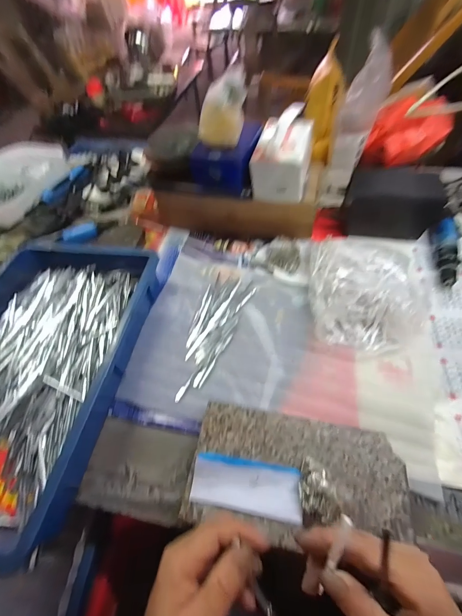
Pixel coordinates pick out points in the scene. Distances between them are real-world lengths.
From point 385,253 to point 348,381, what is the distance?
0.763 ft

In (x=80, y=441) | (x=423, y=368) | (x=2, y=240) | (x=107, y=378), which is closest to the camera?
(x=80, y=441)

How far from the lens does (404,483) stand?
0.307m

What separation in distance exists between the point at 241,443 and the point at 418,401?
0.854 feet

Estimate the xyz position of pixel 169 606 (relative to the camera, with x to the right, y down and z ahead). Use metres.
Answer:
(-0.043, 0.208, 0.191)

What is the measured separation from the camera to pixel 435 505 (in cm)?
31.8

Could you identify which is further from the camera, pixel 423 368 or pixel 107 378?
pixel 423 368

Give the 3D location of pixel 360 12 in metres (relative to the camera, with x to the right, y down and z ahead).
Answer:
(0.639, -1.458, 1.352)

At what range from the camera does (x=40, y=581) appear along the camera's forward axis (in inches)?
17.99

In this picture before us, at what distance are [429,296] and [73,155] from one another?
4.509ft

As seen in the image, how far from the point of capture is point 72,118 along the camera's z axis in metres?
1.362

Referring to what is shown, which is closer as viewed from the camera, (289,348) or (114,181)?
(289,348)

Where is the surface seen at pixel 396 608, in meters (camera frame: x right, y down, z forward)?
(0.106, 0.193, 0.175)

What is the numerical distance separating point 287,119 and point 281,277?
0.264m

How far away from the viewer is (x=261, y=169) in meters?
0.480

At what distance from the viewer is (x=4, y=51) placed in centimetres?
179.0

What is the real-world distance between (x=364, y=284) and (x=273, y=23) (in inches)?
98.74

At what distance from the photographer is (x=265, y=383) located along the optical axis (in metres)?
0.415

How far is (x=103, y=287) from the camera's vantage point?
51.8 centimetres

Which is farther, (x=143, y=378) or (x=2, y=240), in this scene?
(x=2, y=240)

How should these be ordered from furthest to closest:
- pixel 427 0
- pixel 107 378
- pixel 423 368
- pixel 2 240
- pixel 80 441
1. pixel 427 0
2. pixel 2 240
3. pixel 423 368
4. pixel 107 378
5. pixel 80 441

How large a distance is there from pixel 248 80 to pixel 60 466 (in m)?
2.622

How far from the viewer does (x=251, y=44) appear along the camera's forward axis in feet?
6.626
